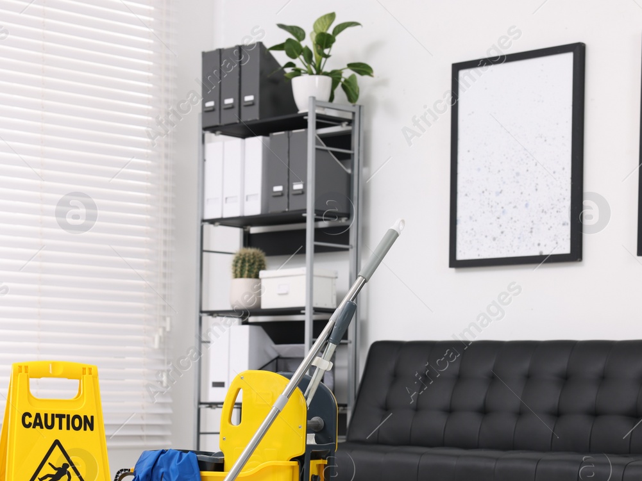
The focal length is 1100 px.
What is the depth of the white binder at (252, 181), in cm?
464.1
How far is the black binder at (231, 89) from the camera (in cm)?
470.3
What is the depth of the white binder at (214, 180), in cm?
480.9
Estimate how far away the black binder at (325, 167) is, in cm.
450.4
